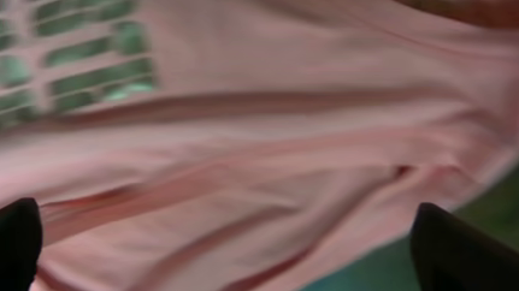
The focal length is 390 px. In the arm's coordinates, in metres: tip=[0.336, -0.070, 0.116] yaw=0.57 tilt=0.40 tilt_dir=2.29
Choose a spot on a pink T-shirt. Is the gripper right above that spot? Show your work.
Pink T-shirt: at (254, 104)
Going straight down, the gripper lands at: (240, 145)
Offset right in the image ≈ 0.008 m
Offset up in the image ≈ 0.023 m
Image right, in the arm's axes = (cos(yaw), sin(yaw)) = (cos(0.57), sin(0.57)) = (0.842, 0.540)
Image up, in the arm's axes = (-sin(yaw), cos(yaw)) = (-0.540, 0.842)
Move = offset right × image right + offset up × image up = 0.008 × (0.842, 0.540) + 0.023 × (-0.540, 0.842) = (-0.006, 0.024) m
Goal = tip + move = (0.336, -0.070) + (-0.006, 0.024) = (0.330, -0.046) m
Length of the move = √((-0.006)² + 0.024²) = 0.025 m
Lined up (within 0.02 m)? 0.025 ≥ 0.02, so no
